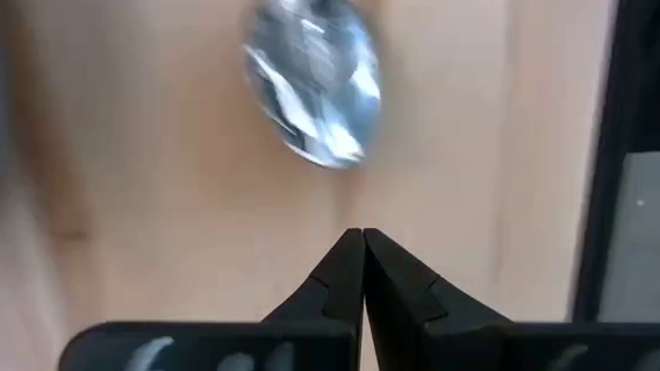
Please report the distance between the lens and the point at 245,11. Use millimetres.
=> Roughly 126 mm
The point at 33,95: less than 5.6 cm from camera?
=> No
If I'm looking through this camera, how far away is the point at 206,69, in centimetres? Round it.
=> Roughly 13 cm
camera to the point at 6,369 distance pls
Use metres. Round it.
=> Roughly 0.14 m
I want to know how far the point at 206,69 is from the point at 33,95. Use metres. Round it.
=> Roughly 0.05 m
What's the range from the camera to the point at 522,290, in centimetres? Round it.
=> Roughly 19 cm
